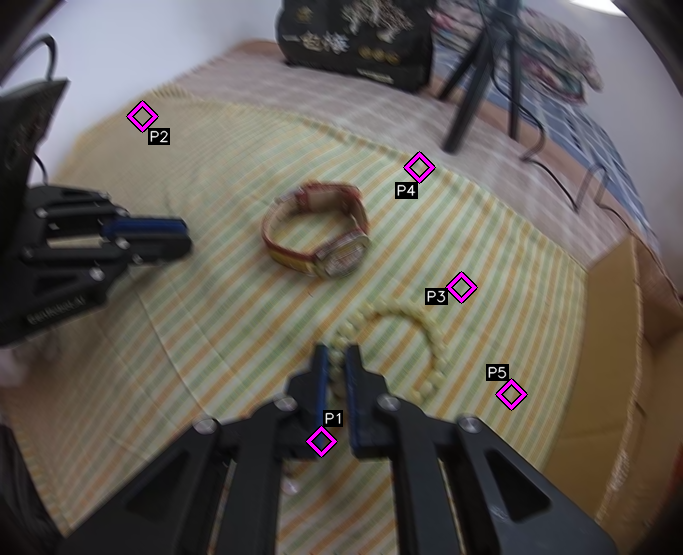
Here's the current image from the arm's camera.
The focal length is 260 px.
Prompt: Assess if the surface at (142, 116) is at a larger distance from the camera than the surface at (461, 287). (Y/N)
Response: Y.

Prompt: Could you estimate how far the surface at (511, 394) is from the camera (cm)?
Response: 11

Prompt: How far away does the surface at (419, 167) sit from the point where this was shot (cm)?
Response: 18

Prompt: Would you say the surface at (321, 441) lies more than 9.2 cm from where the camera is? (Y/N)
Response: N.

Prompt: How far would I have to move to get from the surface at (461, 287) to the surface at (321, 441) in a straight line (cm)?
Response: 12

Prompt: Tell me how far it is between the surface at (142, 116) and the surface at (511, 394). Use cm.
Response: 49

